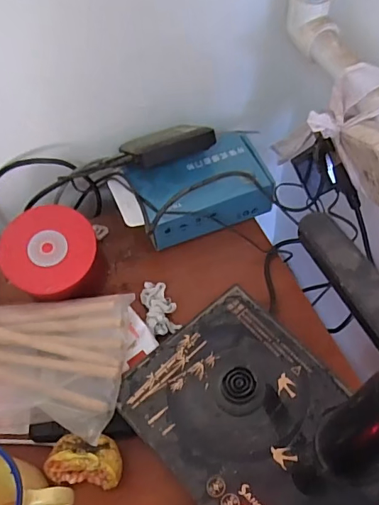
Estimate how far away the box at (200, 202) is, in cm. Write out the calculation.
Endpoints: (141, 210), (264, 164)
Actual size ≈ 16.7 cm
Size in the image = √((264 − 141)² + (210 − 164)²) = 131 px
Focal length ≈ 460 px
Depth = focal length × actual size / size in the image = 460 × 16.7 / 131 = 58.6 cm
